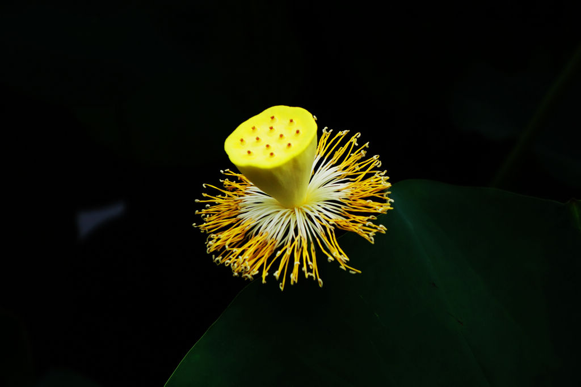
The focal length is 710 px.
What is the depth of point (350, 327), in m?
0.256
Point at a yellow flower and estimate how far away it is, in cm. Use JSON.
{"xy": [291, 196], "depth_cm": 26.5}
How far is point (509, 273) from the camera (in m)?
0.266
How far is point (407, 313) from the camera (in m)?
0.258
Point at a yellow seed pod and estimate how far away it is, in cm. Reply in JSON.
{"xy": [276, 152], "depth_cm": 24.9}
